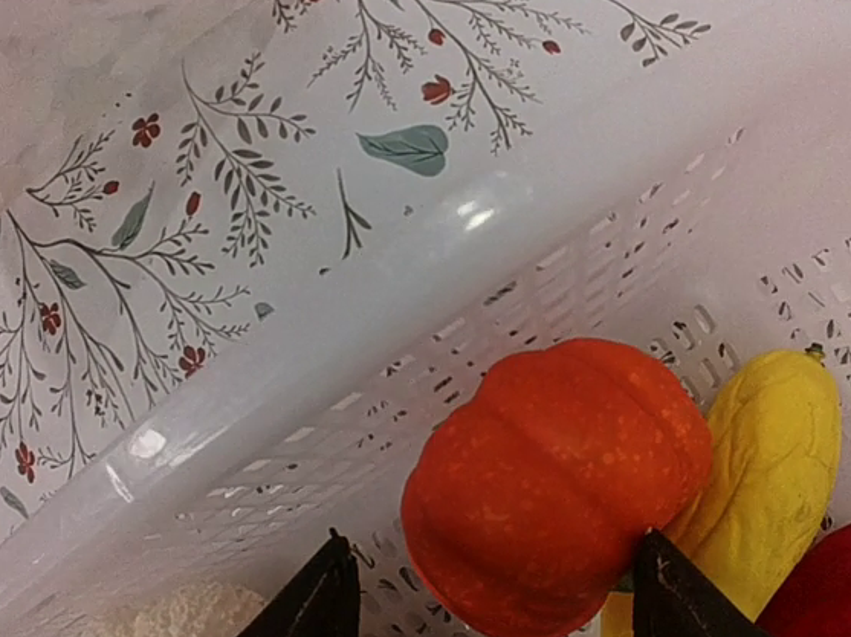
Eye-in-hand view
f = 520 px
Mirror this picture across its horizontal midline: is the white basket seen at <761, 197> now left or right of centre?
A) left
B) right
B)
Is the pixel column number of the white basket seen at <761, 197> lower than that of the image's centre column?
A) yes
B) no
B)
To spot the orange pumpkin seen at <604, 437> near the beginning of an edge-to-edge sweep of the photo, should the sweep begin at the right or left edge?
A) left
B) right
B)
